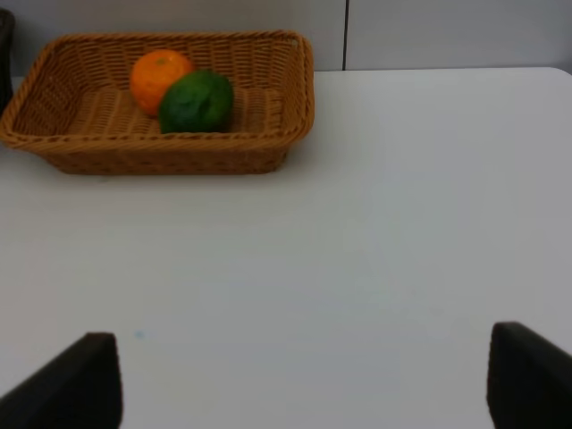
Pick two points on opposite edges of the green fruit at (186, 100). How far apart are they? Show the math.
Actual span ≈ 7.0 cm
Edges: (160, 101), (232, 100)
Span in pixels = √((232 − 160)² + (101 − 100)²) = 72 px
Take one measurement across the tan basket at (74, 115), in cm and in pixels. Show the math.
Actual span ≈ 29.7 cm
Edges: (11, 102), (313, 102)
Span in pixels = 313 − 11 = 302 px
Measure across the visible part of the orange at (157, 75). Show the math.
Actual span ≈ 6.9 cm
Edges: (136, 101), (176, 52)
Span in pixels = √((176 − 136)² + (101 − 52)²) = 63 px
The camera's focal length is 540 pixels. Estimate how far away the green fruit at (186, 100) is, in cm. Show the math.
Distance from the camera = focal length × actual span ÷ span in pixels = 540 × 7.0 ÷ 72 = 52.5 cm
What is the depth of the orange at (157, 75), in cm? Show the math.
Distance from the camera = focal length × actual span ÷ span in pixels = 540 × 6.9 ÷ 63 = 59.1 cm
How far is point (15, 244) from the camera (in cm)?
49.8
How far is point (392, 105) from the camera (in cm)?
62.5
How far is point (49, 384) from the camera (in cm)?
9.3
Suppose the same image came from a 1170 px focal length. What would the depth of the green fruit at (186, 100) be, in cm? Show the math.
Distance from the camera = focal length × actual span ÷ span in pixels = 1170 × 7.0 ÷ 72 = 113.8 cm
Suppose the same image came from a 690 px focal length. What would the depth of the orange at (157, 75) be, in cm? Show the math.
Distance from the camera = focal length × actual span ÷ span in pixels = 690 × 6.9 ÷ 63 = 75.6 cm
